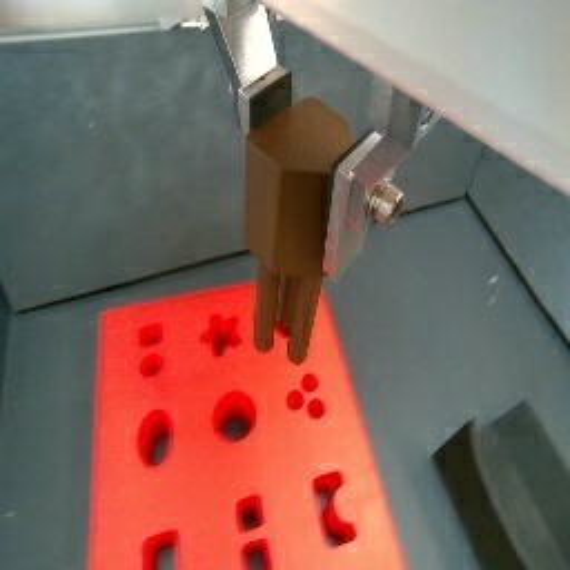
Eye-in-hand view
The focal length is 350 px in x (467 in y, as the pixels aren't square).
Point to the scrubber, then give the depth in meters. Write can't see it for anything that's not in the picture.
can't see it
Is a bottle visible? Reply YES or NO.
NO
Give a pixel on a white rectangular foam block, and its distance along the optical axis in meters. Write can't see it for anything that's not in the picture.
can't see it
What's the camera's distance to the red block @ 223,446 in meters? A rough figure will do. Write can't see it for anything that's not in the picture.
0.30 metres
